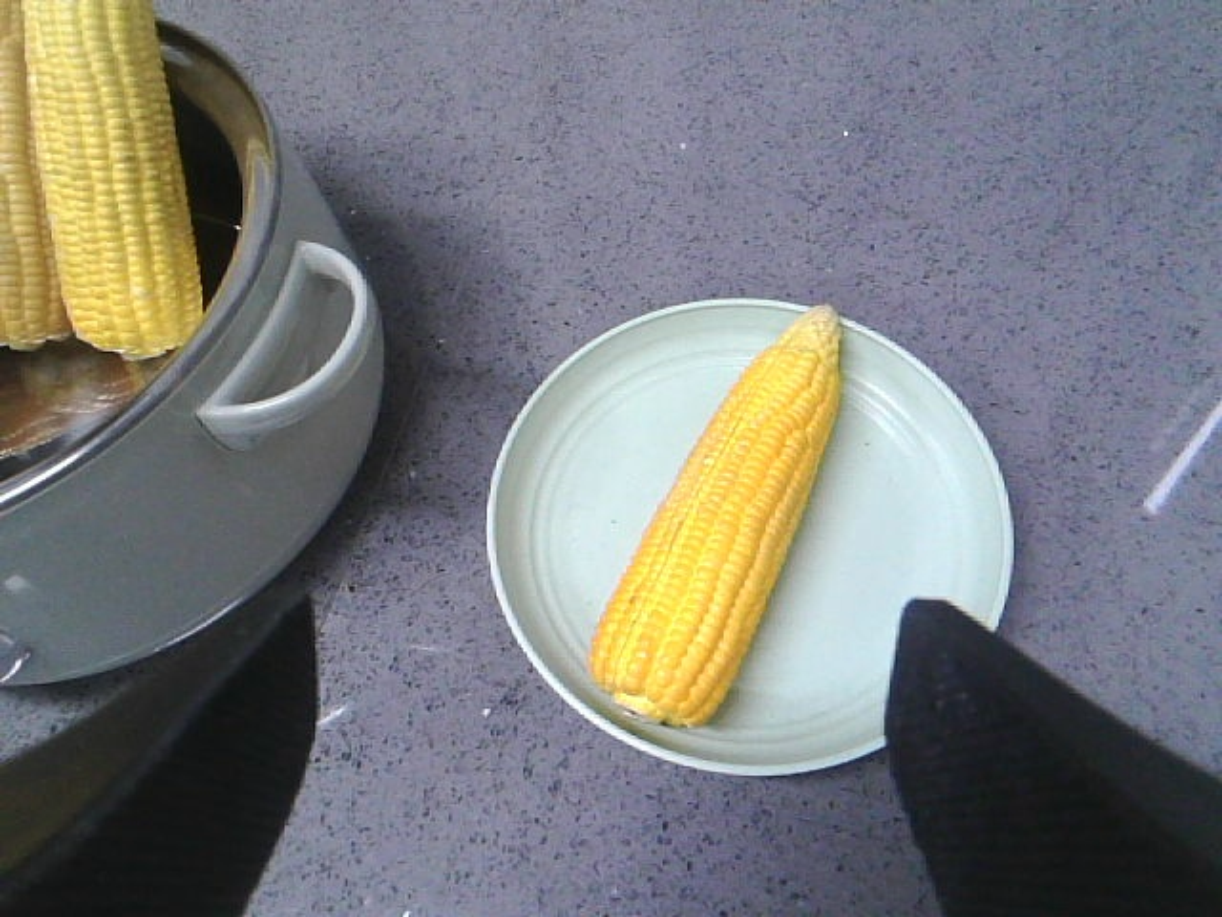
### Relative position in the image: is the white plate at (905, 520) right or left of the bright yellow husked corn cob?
right

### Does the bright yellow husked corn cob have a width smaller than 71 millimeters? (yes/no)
Yes

